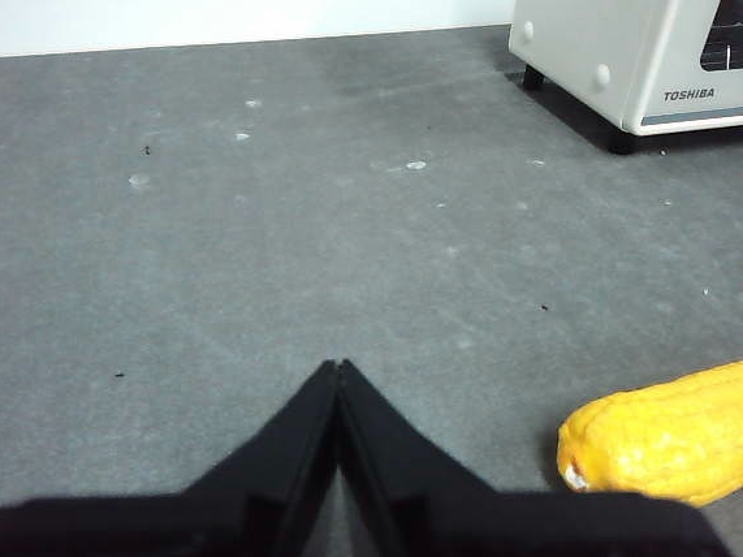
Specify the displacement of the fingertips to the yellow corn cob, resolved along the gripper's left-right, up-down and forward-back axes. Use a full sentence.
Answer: From the current fingertip position, the yellow corn cob is reached by moving 0.110 m right, 0.056 m down and 0.060 m forward.
